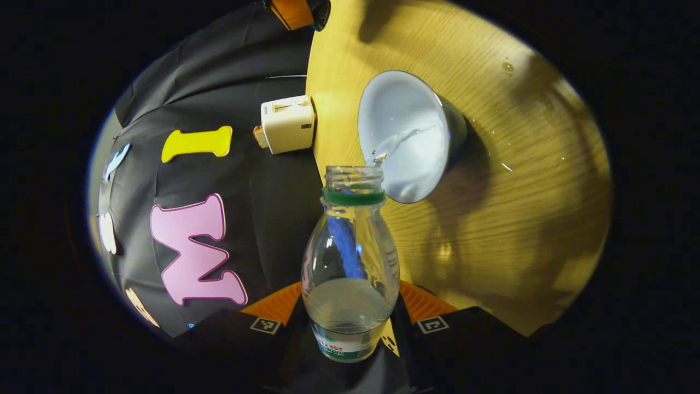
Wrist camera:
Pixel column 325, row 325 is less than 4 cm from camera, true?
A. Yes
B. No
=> B
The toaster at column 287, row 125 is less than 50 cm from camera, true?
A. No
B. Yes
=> B
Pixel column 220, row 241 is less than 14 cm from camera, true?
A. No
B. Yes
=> A
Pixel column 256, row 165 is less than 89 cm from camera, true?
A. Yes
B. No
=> A
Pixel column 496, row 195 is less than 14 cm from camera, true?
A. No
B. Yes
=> B
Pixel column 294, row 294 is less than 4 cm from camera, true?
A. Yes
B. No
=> B
